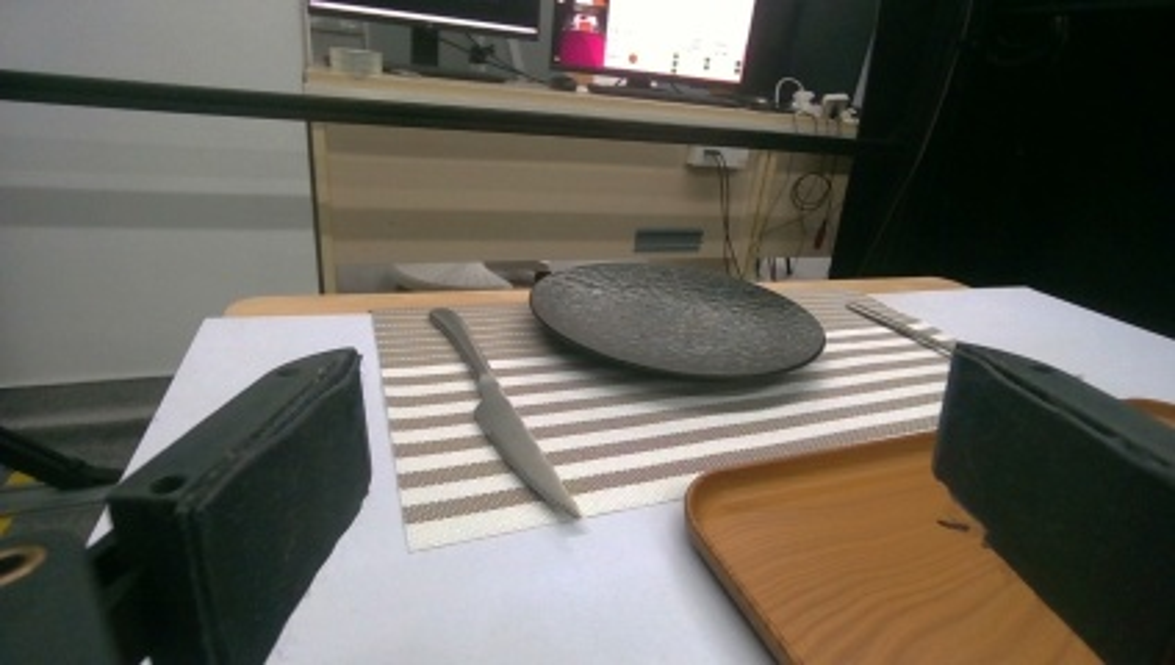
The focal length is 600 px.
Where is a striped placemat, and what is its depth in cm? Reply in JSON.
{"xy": [633, 430], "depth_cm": 31.5}
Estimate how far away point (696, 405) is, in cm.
34.7
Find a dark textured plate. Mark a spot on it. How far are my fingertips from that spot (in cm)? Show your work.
Where the fingertips would meet: at (640, 370), depth: about 11.4 cm
Dark textured plate: at (683, 322), depth: about 44.7 cm
Ahead = object depth - fingertip depth = 44.7 - 11.4 = 33.3 cm
Right of the fingertips: about 6.0 cm
Down from the fingertips: about -1.4 cm
Distance = sqrt(ahead^2 + right^2 + down^2) = sqrt(33.3^2 + 6.0^2 + (-1.4)^2) = 33.9 cm
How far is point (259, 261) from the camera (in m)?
1.303
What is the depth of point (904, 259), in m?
1.522
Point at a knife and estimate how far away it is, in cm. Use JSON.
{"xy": [494, 414], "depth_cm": 31.2}
